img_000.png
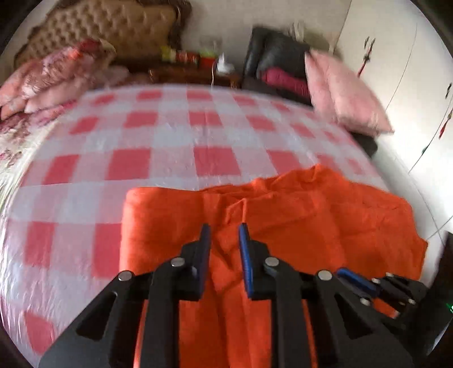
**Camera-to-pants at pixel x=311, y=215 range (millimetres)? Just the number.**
178

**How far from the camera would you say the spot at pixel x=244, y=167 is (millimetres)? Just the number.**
223

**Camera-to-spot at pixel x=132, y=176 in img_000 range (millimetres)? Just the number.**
176

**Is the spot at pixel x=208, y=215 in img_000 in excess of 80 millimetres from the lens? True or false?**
True

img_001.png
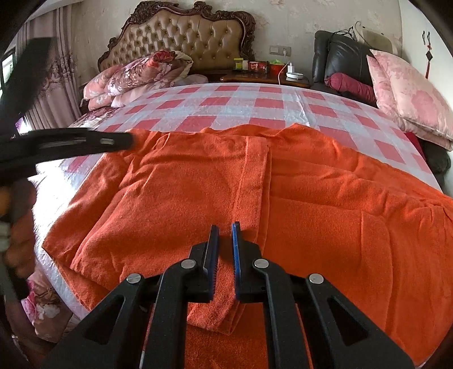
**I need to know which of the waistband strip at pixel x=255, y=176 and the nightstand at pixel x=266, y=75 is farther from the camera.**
nightstand

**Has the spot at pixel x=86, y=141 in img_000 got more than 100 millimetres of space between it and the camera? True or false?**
True

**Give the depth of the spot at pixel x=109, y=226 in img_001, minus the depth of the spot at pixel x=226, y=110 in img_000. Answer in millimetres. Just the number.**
-188

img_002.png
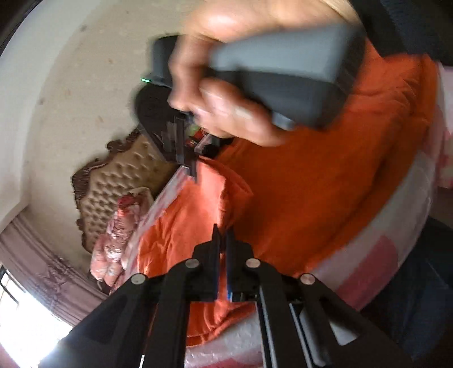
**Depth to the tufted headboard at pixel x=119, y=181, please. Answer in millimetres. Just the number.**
1561

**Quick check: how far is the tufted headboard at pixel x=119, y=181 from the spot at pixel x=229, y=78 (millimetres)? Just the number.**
1843

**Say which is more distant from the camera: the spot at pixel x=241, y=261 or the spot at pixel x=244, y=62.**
spot at pixel x=241, y=261

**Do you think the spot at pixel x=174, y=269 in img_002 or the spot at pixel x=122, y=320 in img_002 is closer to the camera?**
spot at pixel x=122, y=320 in img_002

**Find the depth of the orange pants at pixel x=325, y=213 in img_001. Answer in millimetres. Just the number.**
128

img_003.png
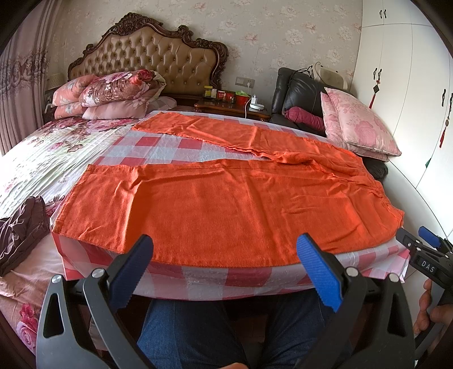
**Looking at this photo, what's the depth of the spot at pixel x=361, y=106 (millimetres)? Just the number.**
813

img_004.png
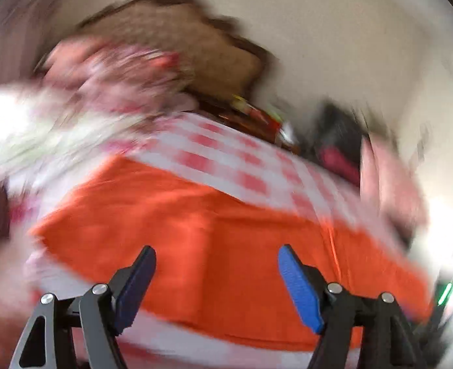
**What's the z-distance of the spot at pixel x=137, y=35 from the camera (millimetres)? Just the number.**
1290

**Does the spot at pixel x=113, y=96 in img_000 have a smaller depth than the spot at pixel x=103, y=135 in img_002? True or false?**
True

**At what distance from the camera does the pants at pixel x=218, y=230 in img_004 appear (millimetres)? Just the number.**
228

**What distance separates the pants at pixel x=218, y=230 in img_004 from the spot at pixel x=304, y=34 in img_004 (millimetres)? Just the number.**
1709

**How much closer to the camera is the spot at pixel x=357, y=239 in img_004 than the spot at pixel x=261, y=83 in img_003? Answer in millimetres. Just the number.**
1086

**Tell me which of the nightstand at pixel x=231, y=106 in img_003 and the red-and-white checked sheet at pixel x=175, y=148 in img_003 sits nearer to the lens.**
red-and-white checked sheet

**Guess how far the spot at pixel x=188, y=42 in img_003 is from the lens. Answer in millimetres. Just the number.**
1161

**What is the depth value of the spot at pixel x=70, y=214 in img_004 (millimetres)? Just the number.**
161

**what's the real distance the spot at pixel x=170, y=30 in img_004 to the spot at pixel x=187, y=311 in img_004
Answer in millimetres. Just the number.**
1827

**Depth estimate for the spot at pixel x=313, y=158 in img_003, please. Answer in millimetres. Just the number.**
385

